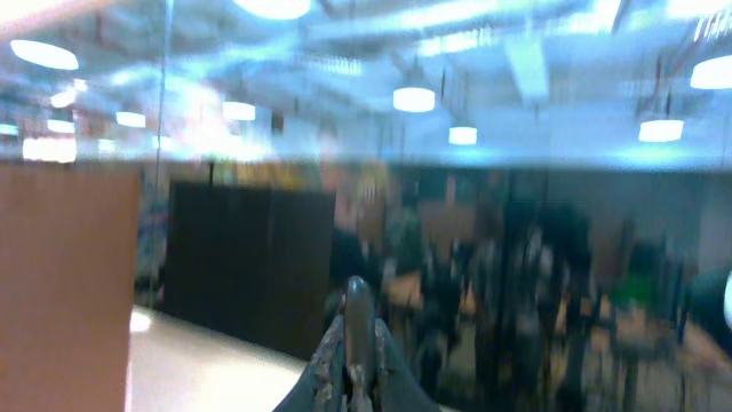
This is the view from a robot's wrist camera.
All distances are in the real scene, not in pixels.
distance the spot at (205, 48) to the spot at (379, 49)	0.62 m.
nearest to cam (the spot at (205, 48)|the spot at (507, 108))	The spot at (507, 108).
direct distance the spot at (593, 304)–the spot at (113, 42)	2.00 m.
closest between the spot at (379, 49) and the spot at (217, 327)	The spot at (217, 327).
camera depth of the spot at (593, 304)	1.36 m.
Euclidean distance the spot at (507, 108) to the spot at (217, 327)	1.04 m.
